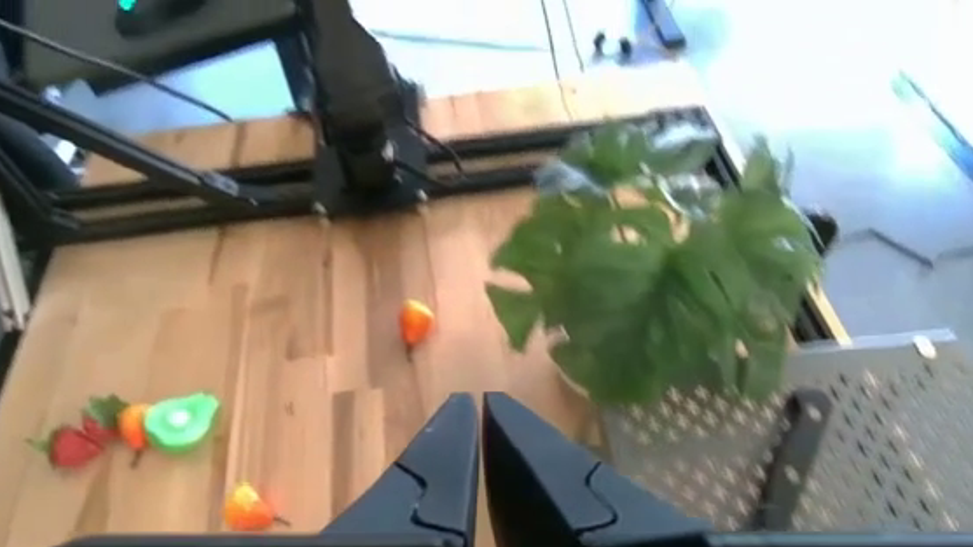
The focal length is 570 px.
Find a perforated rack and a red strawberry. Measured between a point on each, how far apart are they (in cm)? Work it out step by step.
Perforated rack: pixel (865, 469), depth: about 28.7 cm
Red strawberry: pixel (69, 448), depth: about 45.9 cm
Offset in the image plane: about 52.1 cm
Depth offset = 45.9 - 28.7 = 17.2 cm
Distance = sqrt(offset in the image plane^2 + depth offset^2) = sqrt(52.1^2 + 17.2^2) = 54.9 cm
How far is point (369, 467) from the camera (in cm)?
45.4
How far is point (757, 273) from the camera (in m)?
0.288
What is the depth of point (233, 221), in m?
0.615
